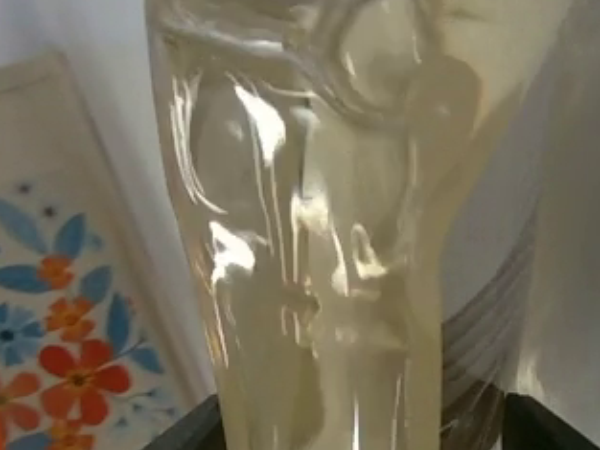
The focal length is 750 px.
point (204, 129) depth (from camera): 102 mm.
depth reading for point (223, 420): 129 mm.
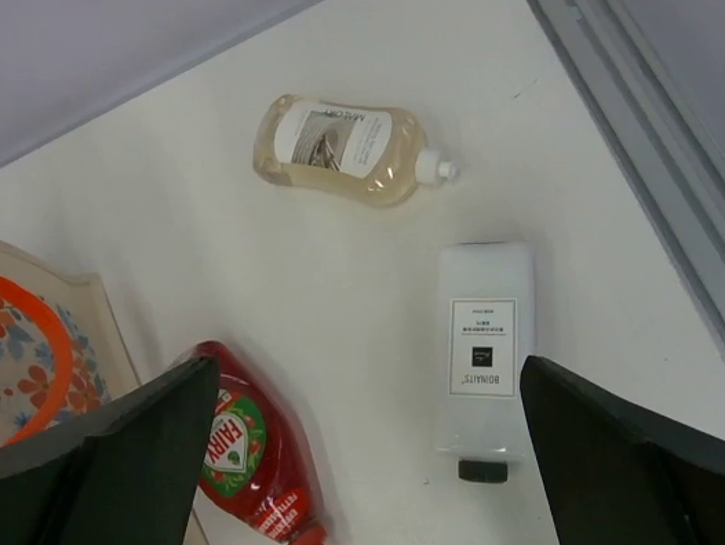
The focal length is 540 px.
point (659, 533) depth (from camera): 75 mm.
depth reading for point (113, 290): 574 mm.
